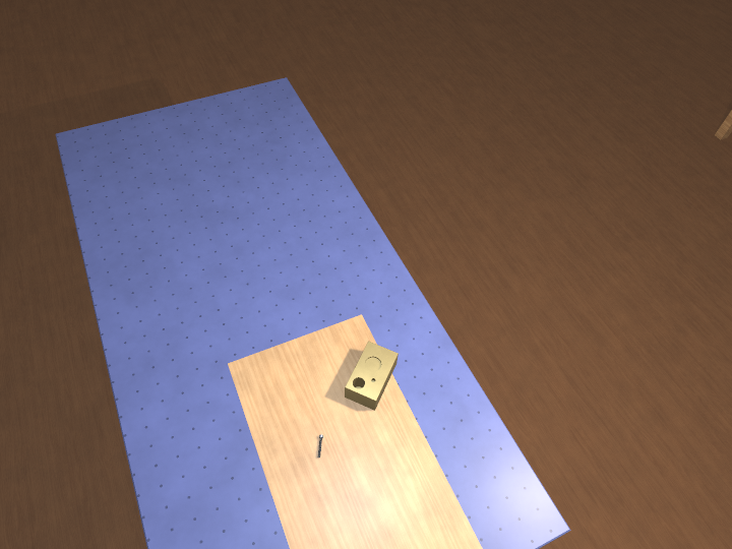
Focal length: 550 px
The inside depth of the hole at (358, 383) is 3 centimeters.
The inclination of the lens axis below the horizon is 54 degrees.
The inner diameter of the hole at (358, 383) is 2 centimeters.
